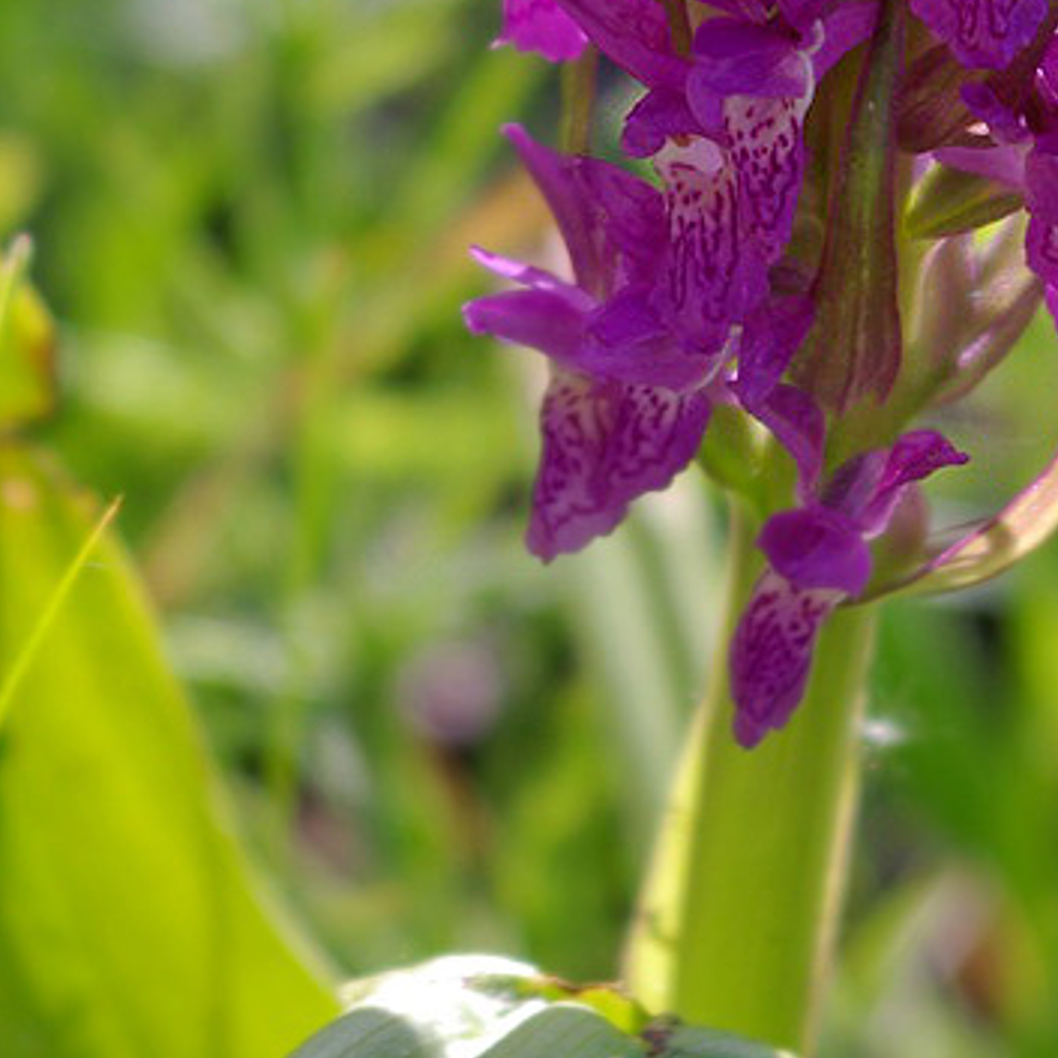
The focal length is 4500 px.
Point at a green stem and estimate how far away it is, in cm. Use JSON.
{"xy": [753, 843], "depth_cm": 18.1}
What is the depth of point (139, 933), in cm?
18.5
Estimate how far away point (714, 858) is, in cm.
18.2
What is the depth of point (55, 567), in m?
0.189
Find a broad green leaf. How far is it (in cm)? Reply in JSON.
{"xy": [70, 798], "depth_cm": 18.6}
